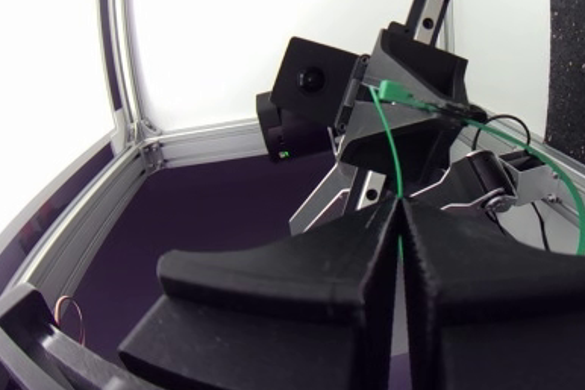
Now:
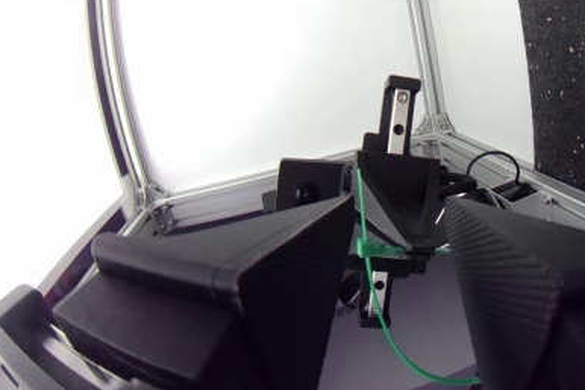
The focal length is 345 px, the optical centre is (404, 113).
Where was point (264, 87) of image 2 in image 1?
[272, 29]
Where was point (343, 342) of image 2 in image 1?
hidden
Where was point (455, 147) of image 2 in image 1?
hidden
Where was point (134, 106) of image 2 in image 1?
[135, 39]
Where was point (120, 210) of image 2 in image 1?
[109, 145]
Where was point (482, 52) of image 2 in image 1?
[503, 18]
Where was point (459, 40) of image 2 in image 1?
[480, 4]
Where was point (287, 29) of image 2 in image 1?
out of view
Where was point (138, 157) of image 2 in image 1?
[134, 91]
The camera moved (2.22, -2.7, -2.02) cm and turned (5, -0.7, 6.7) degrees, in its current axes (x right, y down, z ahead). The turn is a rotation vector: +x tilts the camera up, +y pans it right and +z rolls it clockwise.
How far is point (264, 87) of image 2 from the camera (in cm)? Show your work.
In image 1: (272, 29)
Lens distortion: too large to triangulate
Estimated depth ≈ 73.0 cm
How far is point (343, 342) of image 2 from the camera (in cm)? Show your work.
In image 1: hidden, so can't triangulate
Estimated depth ≈ 132.9 cm
